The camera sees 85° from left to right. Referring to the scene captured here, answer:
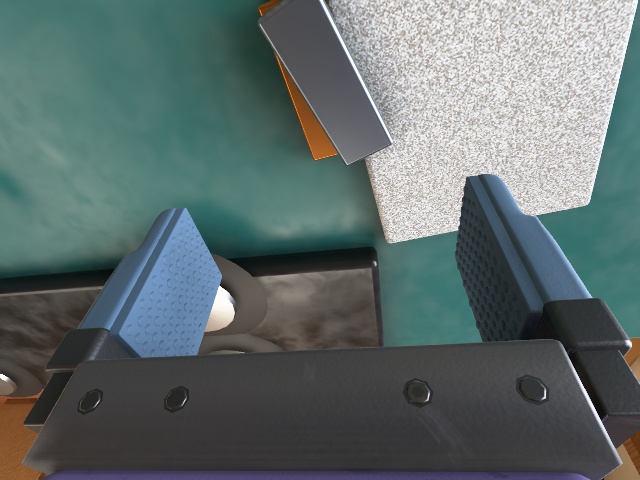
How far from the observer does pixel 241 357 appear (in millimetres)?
69

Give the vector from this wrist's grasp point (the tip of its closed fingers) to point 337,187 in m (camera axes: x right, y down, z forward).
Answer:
(0.017, -0.055, 0.258)

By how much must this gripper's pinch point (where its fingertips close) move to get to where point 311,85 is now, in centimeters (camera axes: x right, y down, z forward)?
(-0.9, -12.1, 15.1)

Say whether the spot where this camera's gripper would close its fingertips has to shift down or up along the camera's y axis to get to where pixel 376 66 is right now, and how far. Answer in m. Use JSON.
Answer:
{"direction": "up", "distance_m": 0.141}

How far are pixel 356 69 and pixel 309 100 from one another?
44mm

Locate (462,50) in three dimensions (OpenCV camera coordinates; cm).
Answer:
(11.4, -15.1, 28.1)

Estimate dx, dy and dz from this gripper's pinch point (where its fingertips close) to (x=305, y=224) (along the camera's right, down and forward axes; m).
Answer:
(-0.020, -0.016, 0.297)

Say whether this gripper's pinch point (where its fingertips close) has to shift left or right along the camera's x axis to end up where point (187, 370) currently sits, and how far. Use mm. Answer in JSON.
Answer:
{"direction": "left", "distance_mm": 28}

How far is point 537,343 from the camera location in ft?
0.201

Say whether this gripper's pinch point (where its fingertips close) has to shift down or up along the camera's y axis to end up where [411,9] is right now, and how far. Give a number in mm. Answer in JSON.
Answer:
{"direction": "up", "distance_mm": 170}

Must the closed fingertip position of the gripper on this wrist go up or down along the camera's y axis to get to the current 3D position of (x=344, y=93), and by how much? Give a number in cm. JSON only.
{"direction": "up", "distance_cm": 11.6}

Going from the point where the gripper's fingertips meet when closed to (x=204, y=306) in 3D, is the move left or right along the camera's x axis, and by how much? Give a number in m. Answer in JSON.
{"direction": "left", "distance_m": 0.046}

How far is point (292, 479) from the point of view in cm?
5.4

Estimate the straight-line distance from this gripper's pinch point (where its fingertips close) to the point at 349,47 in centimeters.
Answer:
21.6

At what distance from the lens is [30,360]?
0.625 m

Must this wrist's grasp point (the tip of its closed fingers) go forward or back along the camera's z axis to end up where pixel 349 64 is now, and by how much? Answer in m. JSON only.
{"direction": "forward", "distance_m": 0.139}

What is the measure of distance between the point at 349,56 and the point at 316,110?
0.049 m

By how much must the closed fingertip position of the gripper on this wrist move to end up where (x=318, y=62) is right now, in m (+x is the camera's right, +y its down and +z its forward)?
(-0.004, -0.134, 0.139)

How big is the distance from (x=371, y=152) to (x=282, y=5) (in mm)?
134

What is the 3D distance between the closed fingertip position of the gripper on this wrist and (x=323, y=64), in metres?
0.193
